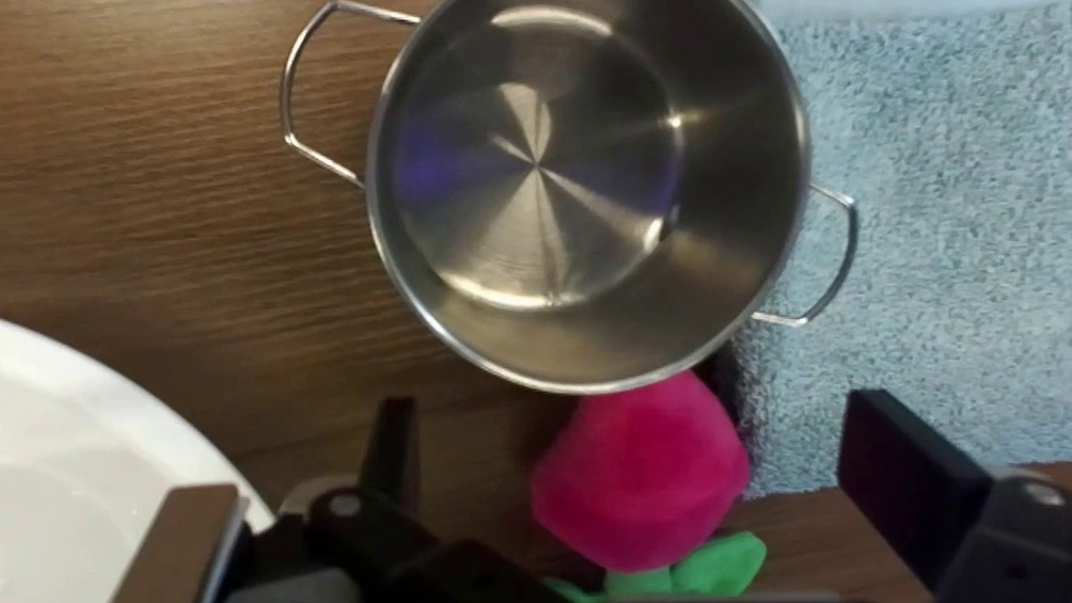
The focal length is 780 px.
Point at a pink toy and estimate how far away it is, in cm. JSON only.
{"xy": [646, 471], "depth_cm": 21.5}
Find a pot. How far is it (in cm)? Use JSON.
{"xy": [562, 162], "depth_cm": 22.8}
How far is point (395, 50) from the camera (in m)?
0.223
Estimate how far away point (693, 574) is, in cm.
26.5
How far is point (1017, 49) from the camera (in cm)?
21.1
